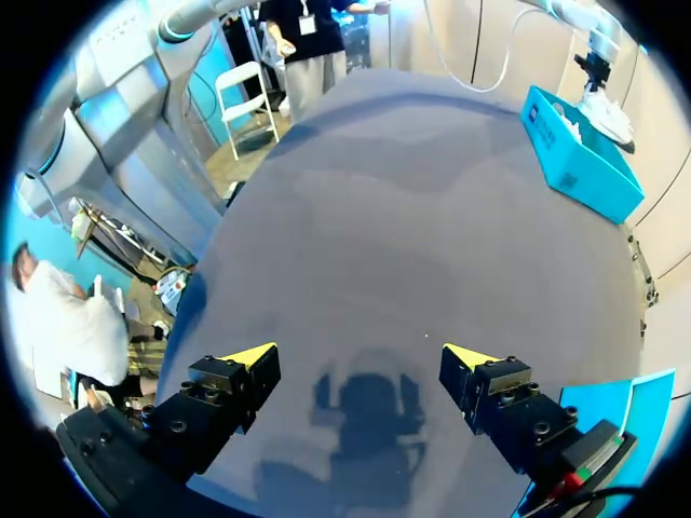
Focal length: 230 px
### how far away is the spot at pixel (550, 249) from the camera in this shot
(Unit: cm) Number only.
29.6

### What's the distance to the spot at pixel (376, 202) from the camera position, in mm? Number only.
359

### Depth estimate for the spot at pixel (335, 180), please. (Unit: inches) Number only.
15.3

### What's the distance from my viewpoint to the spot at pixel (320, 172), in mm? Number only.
403

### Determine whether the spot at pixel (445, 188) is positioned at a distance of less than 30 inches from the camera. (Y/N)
Y.

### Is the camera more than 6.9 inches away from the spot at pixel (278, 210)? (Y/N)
Y.

